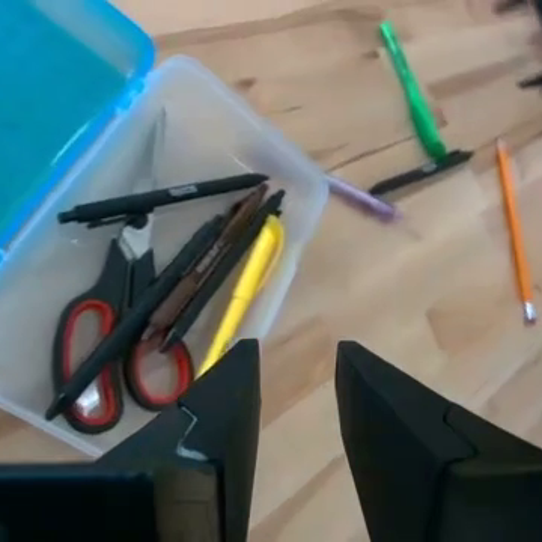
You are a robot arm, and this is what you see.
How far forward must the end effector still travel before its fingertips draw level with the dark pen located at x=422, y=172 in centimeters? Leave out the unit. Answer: 33.5
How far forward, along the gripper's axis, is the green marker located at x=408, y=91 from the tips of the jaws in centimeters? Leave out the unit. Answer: 37.2
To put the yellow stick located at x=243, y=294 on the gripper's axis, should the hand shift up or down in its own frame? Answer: down
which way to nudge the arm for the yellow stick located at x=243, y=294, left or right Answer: left
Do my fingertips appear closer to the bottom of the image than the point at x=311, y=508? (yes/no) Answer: No
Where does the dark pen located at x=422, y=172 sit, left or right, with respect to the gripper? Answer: right
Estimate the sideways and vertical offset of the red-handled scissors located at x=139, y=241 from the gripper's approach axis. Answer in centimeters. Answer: left: 8.0, down: 2.4
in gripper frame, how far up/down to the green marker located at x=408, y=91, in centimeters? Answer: up: 6.4
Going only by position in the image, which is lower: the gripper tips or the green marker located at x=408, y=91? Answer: The gripper tips
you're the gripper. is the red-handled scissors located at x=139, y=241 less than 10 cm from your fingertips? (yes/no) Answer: No
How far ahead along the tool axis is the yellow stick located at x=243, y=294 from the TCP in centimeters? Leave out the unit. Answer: 19.2
